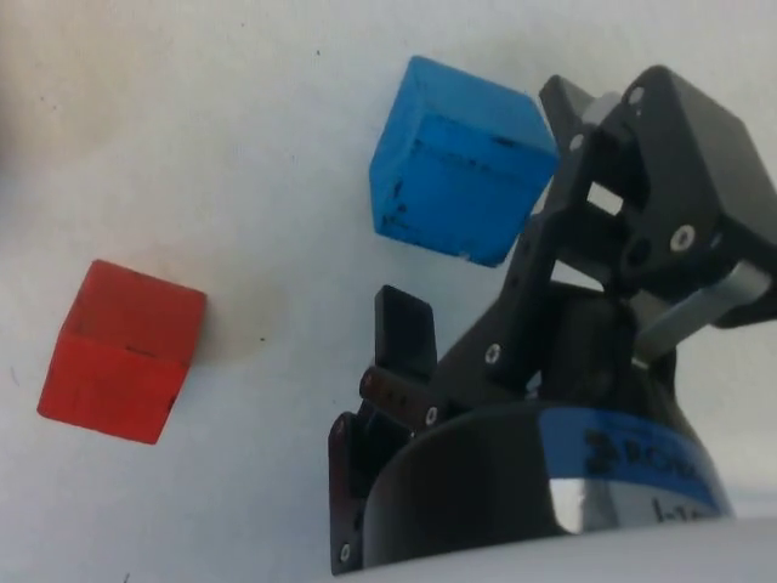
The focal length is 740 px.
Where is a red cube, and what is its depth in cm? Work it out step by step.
Pixel: (123, 352)
Endpoints: (98, 432), (148, 276)
Size in pixels = √((148 - 98)² + (432 - 276)²) = 164 px
Real size ≈ 6.8 cm
Depth = focal length · real size / size in pixels = 740 · 6.8 / 164 = 30.7 cm
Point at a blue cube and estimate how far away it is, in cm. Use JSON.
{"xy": [460, 162], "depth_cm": 24.3}
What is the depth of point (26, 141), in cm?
28.2
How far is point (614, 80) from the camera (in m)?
0.282
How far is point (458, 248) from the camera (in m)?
0.264
